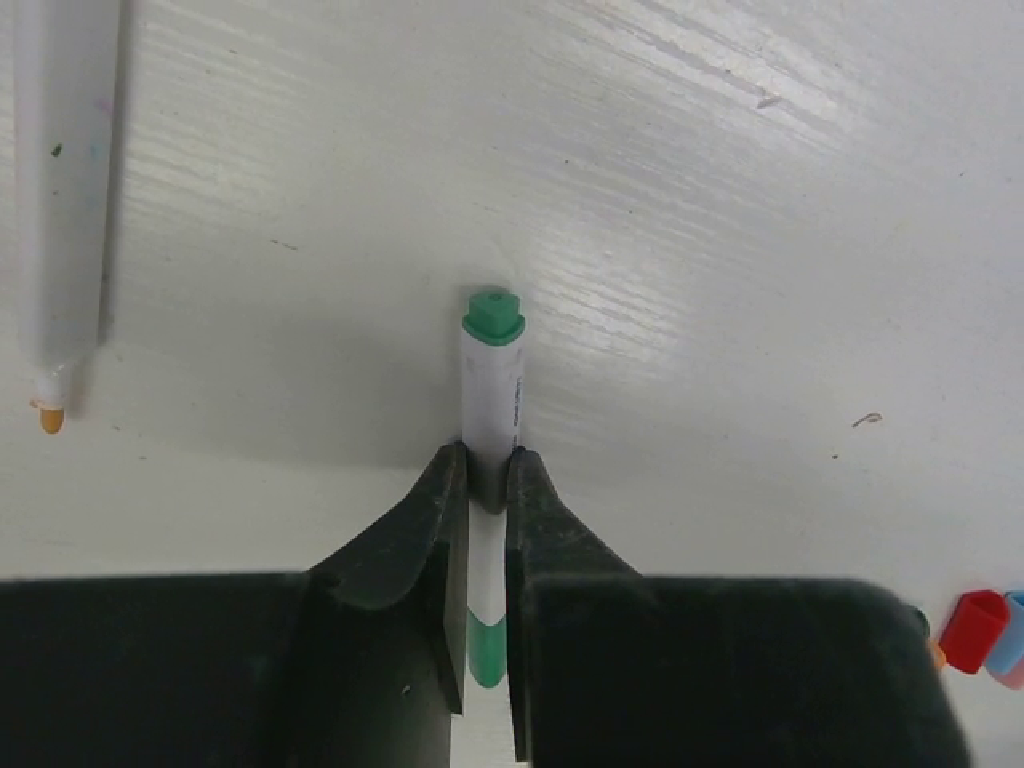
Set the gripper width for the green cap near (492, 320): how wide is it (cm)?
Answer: 1.2 centimetres.
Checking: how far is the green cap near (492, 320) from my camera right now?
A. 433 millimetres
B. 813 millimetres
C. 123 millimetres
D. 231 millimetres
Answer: C
